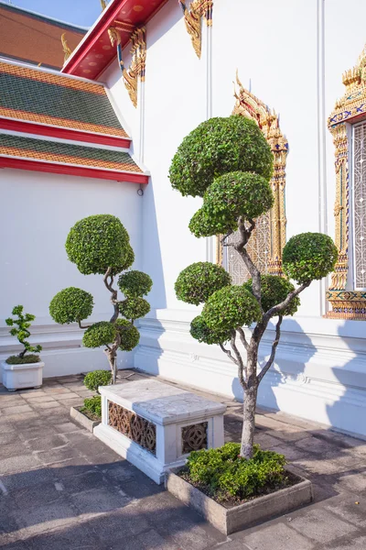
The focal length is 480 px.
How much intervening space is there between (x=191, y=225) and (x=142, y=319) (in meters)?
4.80

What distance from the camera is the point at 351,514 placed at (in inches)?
115

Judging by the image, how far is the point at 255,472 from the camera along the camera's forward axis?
2949 mm

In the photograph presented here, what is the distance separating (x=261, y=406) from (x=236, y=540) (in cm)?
282

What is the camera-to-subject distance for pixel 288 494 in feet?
9.75

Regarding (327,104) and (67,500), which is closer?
(67,500)

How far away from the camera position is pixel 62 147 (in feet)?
25.9

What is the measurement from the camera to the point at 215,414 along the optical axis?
3.71 metres

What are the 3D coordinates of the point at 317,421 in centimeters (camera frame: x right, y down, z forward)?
(133, 144, 476)

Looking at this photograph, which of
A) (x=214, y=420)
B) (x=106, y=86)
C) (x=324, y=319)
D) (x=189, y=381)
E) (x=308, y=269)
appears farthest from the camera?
(x=106, y=86)

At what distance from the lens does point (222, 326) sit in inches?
116

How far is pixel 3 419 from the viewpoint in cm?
512

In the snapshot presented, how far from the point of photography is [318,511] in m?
2.96

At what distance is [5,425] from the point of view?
4.88 metres

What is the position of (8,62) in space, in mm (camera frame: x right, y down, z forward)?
(-3094, -3760, 8539)

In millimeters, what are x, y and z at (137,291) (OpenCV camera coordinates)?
(-473, 167, 5023)

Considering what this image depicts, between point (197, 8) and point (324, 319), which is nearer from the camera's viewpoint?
point (324, 319)

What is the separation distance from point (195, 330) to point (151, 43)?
20.7 ft

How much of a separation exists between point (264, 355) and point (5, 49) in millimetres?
11960

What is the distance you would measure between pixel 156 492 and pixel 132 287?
222 centimetres

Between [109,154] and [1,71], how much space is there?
2392mm

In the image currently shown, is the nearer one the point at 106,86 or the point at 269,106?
the point at 269,106

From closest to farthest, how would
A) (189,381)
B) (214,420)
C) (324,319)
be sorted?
(214,420) < (324,319) < (189,381)
